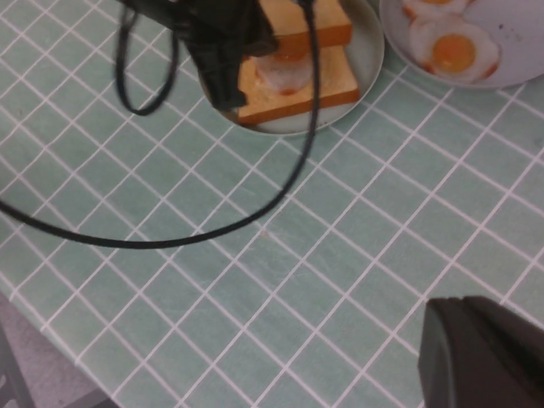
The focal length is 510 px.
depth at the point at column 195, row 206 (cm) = 49
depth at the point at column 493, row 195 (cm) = 45
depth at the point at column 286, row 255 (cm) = 46
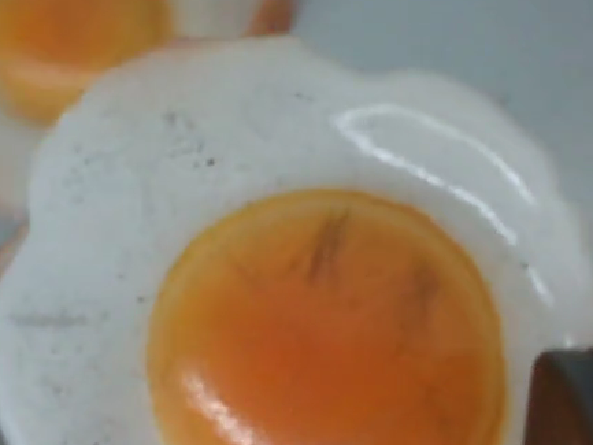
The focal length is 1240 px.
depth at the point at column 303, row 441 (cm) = 12
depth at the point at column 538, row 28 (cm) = 22
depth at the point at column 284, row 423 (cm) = 12
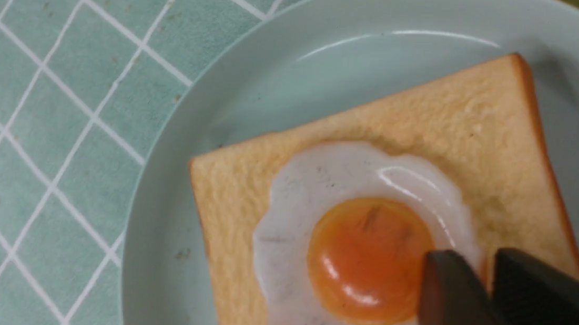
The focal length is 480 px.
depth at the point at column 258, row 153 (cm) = 15
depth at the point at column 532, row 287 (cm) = 9
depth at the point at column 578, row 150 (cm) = 14
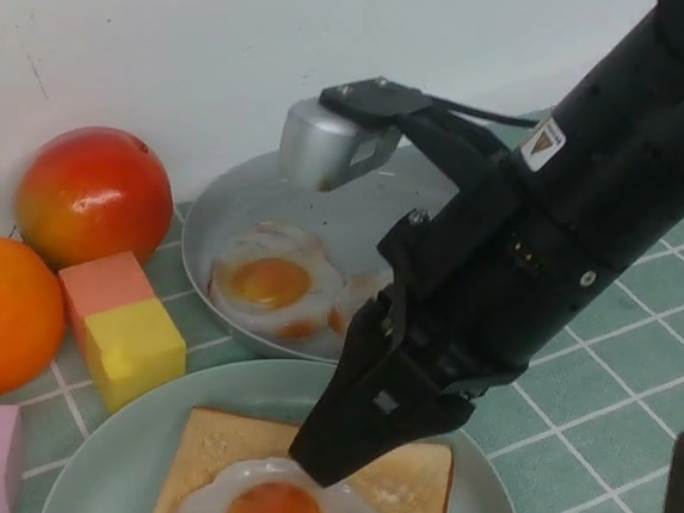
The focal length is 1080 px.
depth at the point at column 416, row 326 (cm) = 36
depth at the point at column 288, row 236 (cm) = 59
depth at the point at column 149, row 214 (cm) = 54
